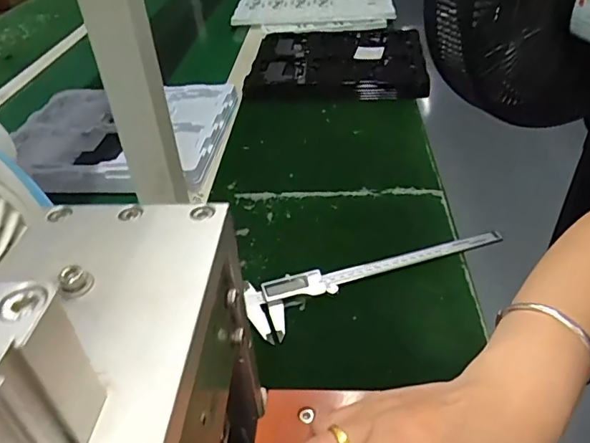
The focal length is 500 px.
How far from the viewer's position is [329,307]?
481 mm

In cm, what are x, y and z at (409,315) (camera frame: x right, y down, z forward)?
(10.9, 8.9, 47.7)

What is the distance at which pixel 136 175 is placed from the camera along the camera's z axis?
49.8 centimetres

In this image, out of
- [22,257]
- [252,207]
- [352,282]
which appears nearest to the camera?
[22,257]

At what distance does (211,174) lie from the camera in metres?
0.676

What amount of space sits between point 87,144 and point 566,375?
0.669m

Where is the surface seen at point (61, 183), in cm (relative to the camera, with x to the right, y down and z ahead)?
(-30.5, -5.0, 66.5)

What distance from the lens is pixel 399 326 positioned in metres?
0.467

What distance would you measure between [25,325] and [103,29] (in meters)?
0.368

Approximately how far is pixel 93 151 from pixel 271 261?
1.097ft

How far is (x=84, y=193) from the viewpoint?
26.25 inches

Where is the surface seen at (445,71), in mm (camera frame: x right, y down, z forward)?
(180, -180, 604)

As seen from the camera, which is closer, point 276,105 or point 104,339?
point 104,339

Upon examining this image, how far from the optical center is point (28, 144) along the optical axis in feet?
2.417

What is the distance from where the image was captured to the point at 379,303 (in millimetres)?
485

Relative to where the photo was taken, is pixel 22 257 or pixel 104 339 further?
pixel 22 257

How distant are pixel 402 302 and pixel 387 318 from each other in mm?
26

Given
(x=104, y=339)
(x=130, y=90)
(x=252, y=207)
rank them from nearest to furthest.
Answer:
(x=104, y=339) → (x=130, y=90) → (x=252, y=207)

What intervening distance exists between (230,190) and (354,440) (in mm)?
473

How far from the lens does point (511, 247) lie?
42.28 inches

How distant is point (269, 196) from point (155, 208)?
1.391ft

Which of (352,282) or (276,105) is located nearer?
(352,282)

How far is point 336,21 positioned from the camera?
1142 mm
